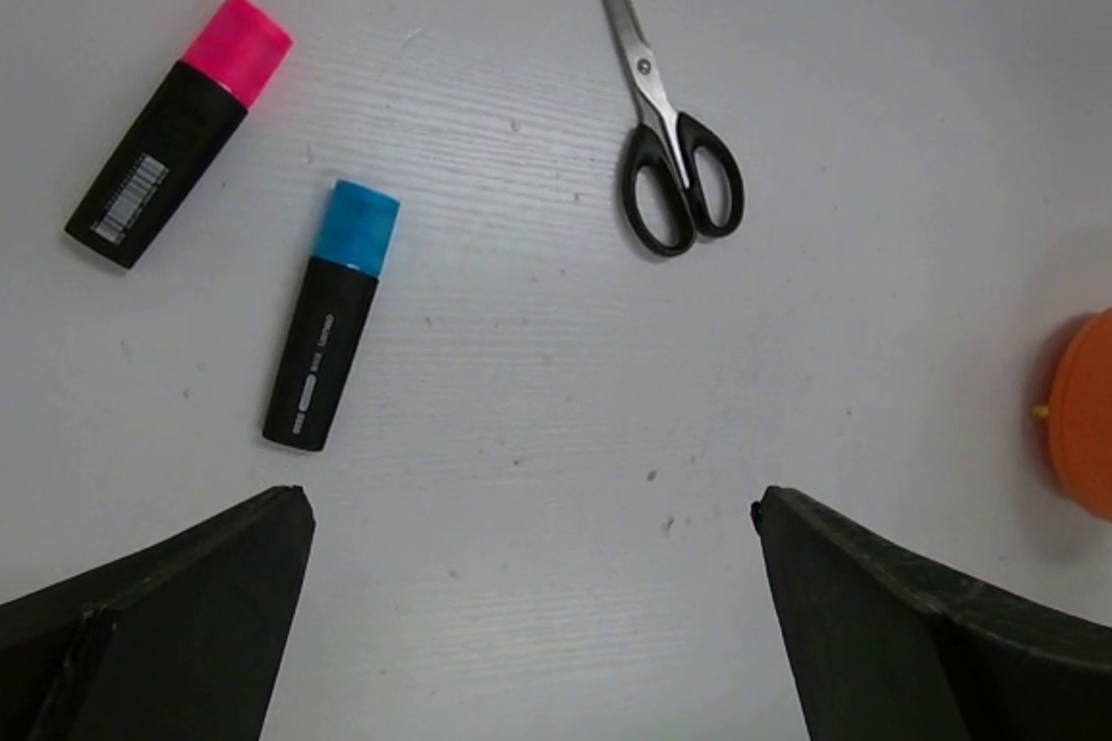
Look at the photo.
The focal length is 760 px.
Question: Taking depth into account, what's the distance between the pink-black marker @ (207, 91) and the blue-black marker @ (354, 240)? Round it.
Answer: Roughly 7 cm.

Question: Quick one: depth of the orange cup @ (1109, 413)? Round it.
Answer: Roughly 43 cm.

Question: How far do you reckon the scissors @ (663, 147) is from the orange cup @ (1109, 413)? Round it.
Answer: Roughly 30 cm.

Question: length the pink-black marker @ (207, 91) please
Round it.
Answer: Roughly 10 cm.

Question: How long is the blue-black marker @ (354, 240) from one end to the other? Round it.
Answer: Roughly 10 cm.

